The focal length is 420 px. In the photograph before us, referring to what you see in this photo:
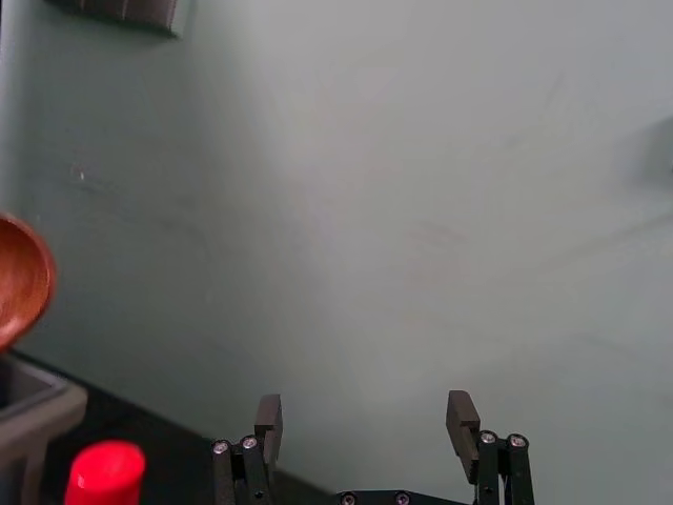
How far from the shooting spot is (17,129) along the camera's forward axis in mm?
813

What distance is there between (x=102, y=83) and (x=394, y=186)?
57.5 centimetres

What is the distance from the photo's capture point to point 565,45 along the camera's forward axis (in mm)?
592

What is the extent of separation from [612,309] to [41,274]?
703 millimetres

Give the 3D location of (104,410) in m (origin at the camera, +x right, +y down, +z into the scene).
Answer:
(-0.253, 0.172, 0.449)

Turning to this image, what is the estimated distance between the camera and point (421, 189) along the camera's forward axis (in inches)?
25.96

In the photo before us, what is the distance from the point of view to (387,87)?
65.5 cm

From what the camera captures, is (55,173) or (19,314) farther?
(55,173)

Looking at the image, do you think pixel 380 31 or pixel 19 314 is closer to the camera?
pixel 19 314

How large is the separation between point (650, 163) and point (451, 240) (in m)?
0.296

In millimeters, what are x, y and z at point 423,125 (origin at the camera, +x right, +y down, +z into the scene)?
(138, -200, 648)

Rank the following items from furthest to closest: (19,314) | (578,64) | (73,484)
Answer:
(578,64)
(19,314)
(73,484)

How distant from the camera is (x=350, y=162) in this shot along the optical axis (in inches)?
26.75

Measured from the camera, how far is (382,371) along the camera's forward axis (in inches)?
27.79

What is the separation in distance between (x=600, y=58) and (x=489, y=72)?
151 mm

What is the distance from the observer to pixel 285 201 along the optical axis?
71.0 cm

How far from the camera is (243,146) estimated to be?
716mm

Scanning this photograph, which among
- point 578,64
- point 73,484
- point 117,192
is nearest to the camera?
point 73,484

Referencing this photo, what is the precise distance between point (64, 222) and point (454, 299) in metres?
0.757

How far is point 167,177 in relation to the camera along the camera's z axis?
754 millimetres

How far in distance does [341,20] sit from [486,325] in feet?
1.775

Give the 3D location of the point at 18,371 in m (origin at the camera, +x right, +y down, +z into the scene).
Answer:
(-0.172, 0.064, 0.222)

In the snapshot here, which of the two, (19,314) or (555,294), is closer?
(19,314)
